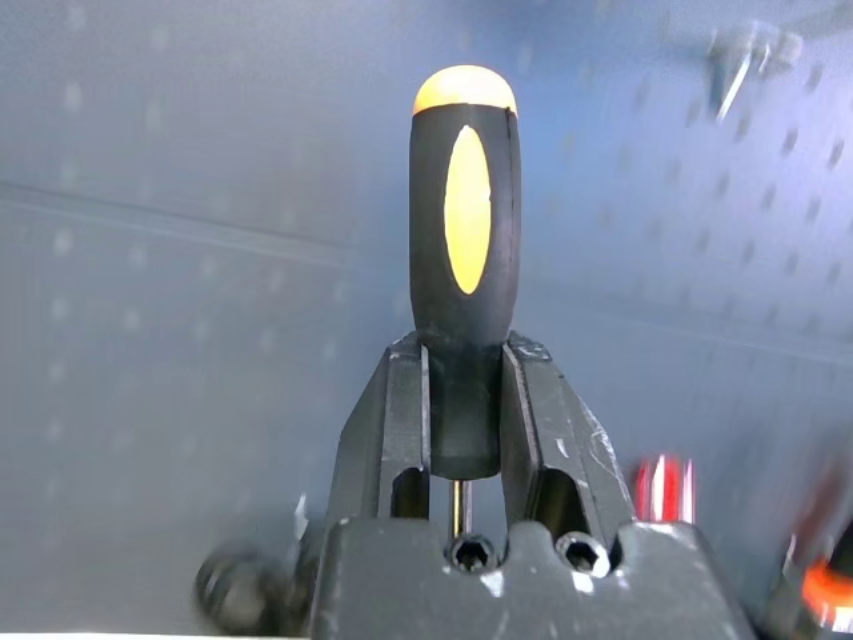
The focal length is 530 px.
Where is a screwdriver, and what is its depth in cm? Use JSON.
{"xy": [464, 254], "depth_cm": 10.4}
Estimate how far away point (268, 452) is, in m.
0.22
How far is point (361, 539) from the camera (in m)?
0.07
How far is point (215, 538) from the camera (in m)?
0.22
